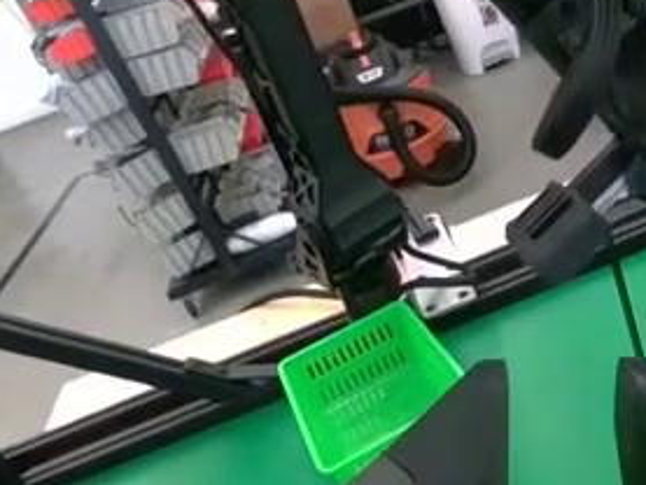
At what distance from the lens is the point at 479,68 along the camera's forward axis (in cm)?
381.8

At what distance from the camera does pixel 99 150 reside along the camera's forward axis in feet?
9.047

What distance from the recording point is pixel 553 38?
0.897 ft

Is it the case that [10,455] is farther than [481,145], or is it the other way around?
[481,145]

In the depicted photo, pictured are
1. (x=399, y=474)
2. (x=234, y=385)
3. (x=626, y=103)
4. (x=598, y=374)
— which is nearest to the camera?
(x=399, y=474)

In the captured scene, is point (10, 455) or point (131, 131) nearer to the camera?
point (10, 455)

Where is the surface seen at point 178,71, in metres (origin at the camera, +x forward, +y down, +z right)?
(2.646, -0.561, -0.454)

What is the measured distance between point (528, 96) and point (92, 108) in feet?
5.891

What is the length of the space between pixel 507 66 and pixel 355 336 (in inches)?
136.45

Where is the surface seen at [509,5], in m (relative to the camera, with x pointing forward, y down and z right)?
(0.276, -0.089, 0.070)

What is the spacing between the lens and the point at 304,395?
1.966ft

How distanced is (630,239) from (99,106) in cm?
231.2

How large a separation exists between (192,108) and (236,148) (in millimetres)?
200

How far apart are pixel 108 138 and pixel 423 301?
2.260m

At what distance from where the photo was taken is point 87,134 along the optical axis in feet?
8.969

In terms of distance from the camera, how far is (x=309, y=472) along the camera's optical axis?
0.576 meters

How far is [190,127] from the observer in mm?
2776

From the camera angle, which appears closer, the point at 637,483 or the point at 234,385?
the point at 637,483

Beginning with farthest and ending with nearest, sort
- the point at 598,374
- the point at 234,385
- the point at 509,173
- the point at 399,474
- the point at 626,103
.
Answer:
the point at 509,173 → the point at 234,385 → the point at 598,374 → the point at 626,103 → the point at 399,474

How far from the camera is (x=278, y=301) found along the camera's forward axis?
2.677ft

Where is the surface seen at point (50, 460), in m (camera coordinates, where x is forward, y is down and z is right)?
(0.722, 0.192, -0.233)

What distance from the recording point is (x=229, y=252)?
2.836 m

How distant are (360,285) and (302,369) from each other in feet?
0.291
